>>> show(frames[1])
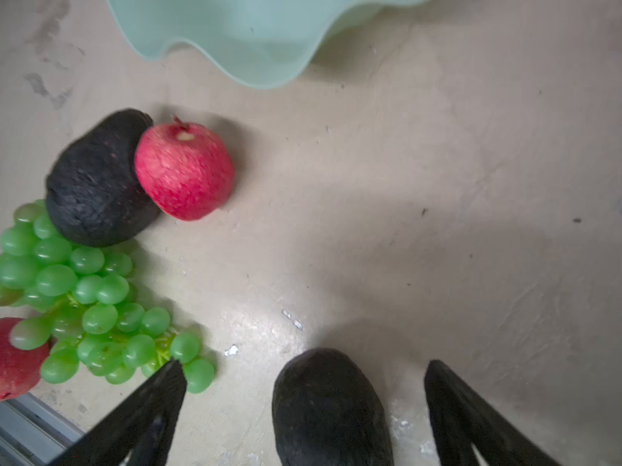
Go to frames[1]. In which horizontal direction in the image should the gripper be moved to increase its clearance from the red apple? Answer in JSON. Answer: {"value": "right"}
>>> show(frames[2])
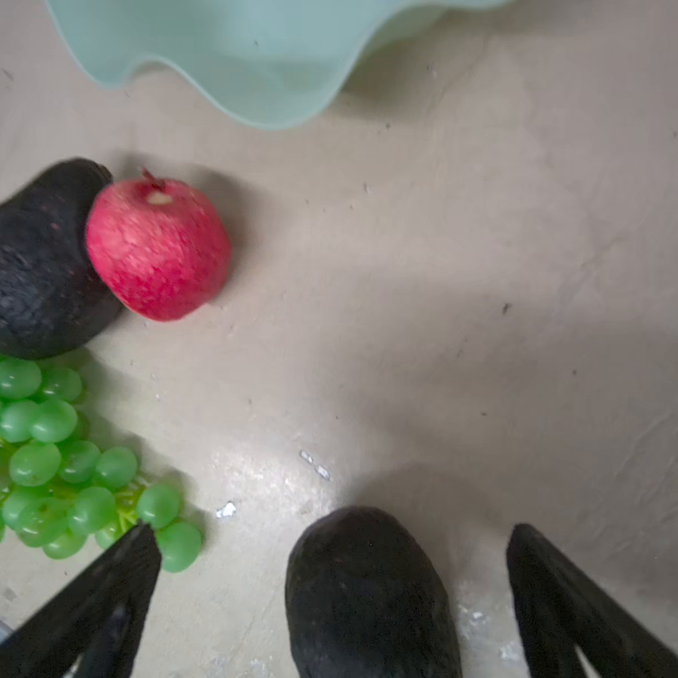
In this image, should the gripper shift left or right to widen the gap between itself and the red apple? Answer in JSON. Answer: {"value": "right"}
